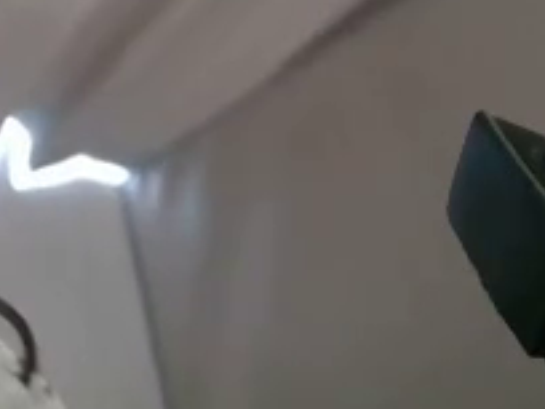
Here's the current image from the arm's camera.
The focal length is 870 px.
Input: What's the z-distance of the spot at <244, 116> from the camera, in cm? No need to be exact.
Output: I'd say 160 cm.
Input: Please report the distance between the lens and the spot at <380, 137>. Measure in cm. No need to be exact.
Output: It's 144 cm away.
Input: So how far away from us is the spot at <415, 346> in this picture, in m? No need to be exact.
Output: The depth is 1.36 m.
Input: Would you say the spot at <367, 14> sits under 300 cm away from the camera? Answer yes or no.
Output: Yes.
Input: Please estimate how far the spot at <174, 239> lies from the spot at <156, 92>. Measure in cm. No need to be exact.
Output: Around 31 cm, point to point.
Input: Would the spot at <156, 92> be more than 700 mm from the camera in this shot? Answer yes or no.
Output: Yes.
